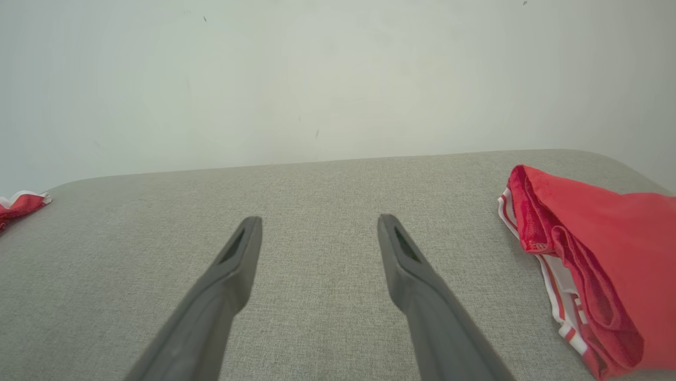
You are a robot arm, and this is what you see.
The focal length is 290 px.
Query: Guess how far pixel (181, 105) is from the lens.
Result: about 64.7 centimetres
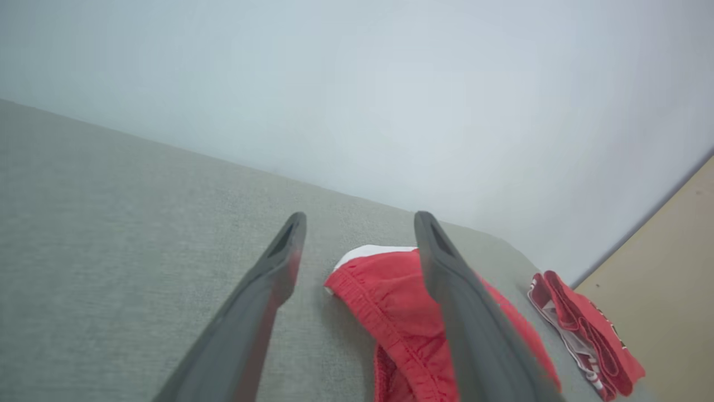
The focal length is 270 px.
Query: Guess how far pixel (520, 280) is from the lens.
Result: about 49.7 centimetres
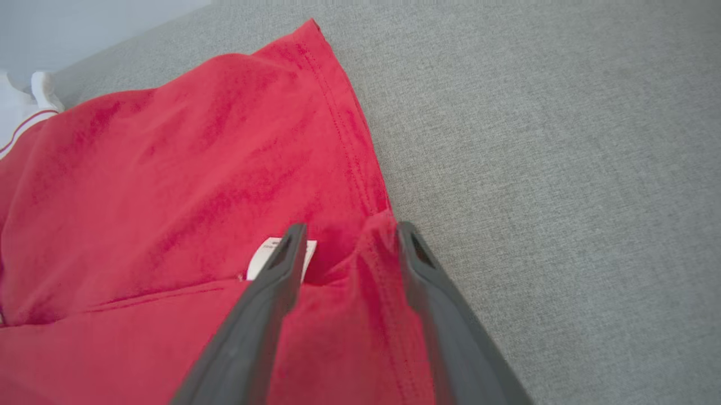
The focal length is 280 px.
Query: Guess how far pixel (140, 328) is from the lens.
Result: about 14.9 centimetres
